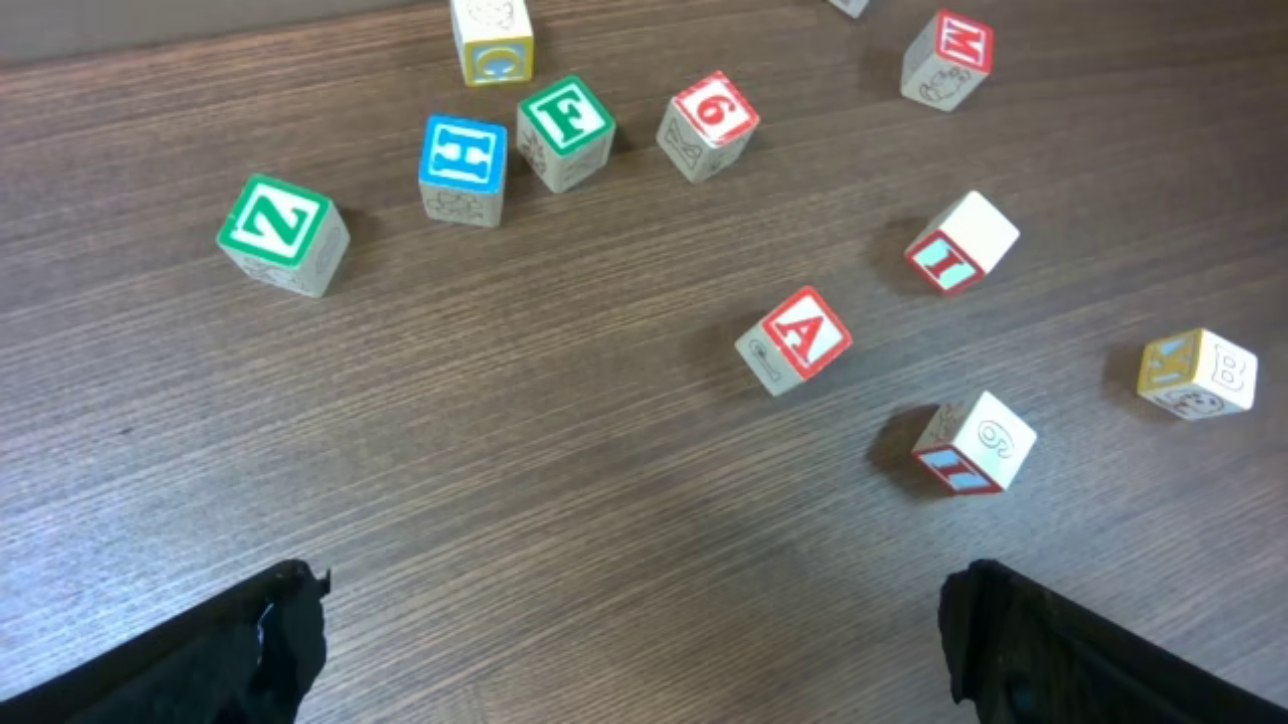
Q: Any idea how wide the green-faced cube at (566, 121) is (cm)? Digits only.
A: 3.7
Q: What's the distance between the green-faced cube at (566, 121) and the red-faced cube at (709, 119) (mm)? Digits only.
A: 60
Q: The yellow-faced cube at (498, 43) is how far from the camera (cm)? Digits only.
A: 26.7
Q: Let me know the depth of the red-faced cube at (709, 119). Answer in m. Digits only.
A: 0.272
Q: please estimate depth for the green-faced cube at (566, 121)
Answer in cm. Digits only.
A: 25.8
